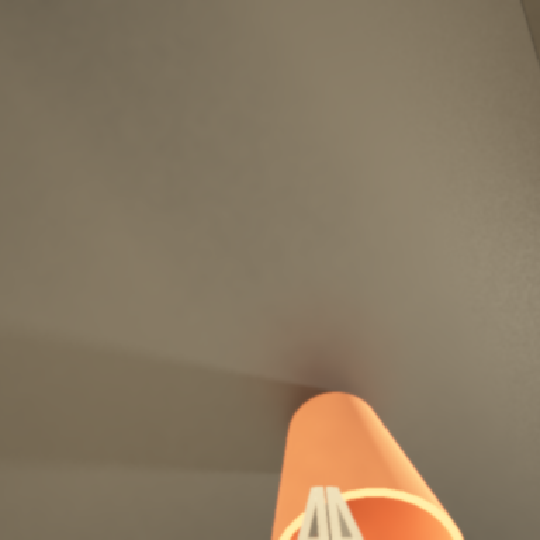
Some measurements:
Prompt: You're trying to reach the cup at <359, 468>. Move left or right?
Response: right

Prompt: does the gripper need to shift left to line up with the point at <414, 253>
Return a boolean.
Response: false

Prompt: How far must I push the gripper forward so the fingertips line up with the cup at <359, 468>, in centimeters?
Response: approximately 5.2 cm

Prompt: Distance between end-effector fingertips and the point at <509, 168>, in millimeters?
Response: approximately 198 mm

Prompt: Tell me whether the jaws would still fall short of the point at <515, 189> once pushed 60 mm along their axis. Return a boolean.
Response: true

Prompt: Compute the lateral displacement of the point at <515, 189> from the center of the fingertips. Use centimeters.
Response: right by 11.1 cm

